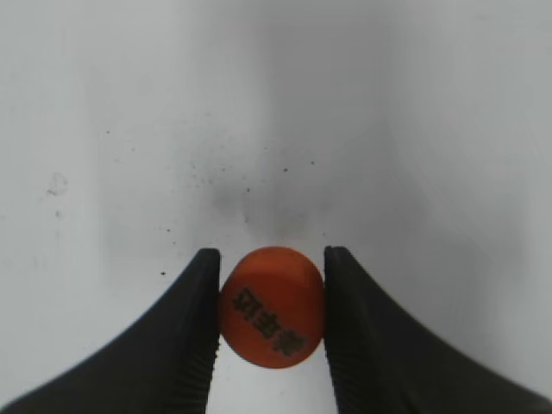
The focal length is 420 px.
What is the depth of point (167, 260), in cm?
15.6
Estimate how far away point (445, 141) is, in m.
0.143
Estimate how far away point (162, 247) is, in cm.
15.5
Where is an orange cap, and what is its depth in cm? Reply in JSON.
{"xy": [272, 292], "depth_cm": 9.8}
